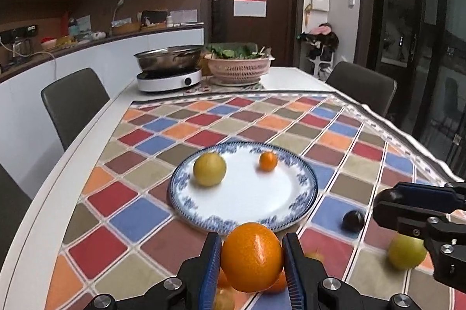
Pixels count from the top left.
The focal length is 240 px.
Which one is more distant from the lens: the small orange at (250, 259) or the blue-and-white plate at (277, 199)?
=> the blue-and-white plate
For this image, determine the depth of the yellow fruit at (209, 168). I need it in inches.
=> 13.0in
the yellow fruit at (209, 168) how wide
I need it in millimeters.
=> 47mm
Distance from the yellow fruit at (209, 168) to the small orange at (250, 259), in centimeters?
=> 23.9cm
